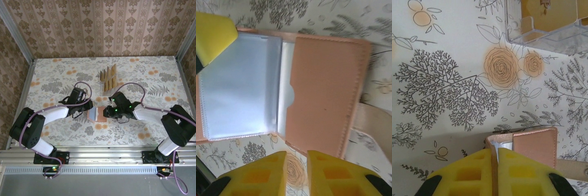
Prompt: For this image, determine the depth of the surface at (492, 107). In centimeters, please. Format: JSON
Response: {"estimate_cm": 14.7}

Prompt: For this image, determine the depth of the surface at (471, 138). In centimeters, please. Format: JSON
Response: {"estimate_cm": 13.5}

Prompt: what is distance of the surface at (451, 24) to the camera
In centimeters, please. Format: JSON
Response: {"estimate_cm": 13.1}

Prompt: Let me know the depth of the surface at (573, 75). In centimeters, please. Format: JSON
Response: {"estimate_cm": 21.0}

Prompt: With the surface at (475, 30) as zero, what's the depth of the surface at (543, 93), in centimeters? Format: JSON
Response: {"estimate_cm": 3.8}

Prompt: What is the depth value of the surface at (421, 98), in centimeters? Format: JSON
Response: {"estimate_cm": 11.8}

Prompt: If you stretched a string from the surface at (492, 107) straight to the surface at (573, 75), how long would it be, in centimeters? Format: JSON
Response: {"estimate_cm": 13.1}

